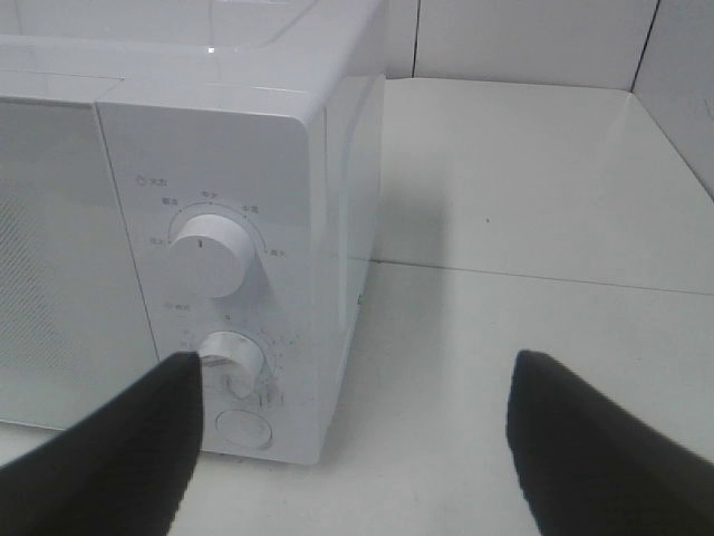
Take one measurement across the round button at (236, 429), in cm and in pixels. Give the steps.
Physical span ≈ 3.5 cm
Edges: (216, 429), (270, 429)
Apparent span = 270 - 216 = 54 px
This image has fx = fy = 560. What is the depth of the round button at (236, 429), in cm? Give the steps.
Depth = focal length × physical span / apparent span = 560 × 3.5 / 54 = 36.3 cm
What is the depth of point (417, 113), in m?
0.909
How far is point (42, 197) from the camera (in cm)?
27.1
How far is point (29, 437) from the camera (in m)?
0.393
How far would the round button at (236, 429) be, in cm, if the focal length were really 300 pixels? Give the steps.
Depth = focal length × physical span / apparent span = 300 × 3.5 / 54 = 19.4 cm
